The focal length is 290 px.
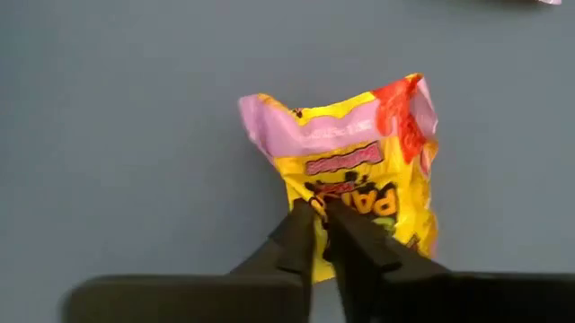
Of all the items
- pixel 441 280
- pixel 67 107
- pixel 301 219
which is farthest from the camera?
pixel 67 107

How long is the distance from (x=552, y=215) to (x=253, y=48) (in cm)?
15.3

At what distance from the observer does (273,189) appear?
11.7cm

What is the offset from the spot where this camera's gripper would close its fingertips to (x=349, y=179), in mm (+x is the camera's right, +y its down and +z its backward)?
(10, -14, 11)

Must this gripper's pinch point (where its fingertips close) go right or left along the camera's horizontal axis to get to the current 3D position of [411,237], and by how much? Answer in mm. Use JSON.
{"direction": "right", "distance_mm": 33}

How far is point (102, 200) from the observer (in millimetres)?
108

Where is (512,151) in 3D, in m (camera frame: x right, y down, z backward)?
(0.102, -0.006, -0.131)

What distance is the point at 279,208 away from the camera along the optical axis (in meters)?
0.117

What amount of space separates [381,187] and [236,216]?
0.056 metres

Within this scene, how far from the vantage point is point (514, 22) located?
0.443 feet

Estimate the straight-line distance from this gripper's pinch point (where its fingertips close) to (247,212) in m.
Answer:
0.027

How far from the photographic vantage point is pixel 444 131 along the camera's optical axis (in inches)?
5.02

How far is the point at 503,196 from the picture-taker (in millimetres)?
129

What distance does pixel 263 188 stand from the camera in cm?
11.6

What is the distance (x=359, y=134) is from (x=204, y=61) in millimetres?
68

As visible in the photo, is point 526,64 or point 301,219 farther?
point 526,64

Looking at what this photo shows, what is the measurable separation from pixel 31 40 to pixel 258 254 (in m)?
0.120

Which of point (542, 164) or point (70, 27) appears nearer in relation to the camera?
point (70, 27)

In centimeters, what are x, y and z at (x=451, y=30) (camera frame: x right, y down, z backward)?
(7.3, -6.1, -13.1)

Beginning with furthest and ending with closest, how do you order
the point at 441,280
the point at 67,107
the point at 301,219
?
the point at 67,107, the point at 301,219, the point at 441,280

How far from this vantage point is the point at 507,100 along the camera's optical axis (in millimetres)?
132

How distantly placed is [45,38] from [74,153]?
0.046 meters

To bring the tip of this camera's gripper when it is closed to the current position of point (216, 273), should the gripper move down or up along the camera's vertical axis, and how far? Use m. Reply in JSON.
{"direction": "down", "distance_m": 0.023}

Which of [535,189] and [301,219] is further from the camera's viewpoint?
[535,189]

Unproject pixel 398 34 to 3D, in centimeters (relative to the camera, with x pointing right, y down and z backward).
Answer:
(4.8, -5.7, -12.7)

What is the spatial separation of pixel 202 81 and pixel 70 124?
0.052 m

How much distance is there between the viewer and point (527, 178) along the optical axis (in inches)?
5.17
